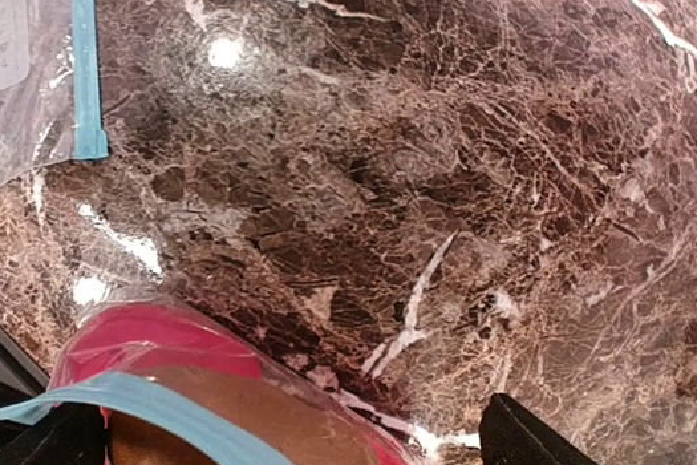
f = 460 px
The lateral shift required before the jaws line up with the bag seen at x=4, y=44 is 169 mm left.
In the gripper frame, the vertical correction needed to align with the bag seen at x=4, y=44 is 72 mm up.
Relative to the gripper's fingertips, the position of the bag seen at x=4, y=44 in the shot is higher.
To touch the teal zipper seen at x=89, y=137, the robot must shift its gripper 99 mm left, 24 mm up and 134 mm forward.
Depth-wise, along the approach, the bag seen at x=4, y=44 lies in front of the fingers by 174 mm.
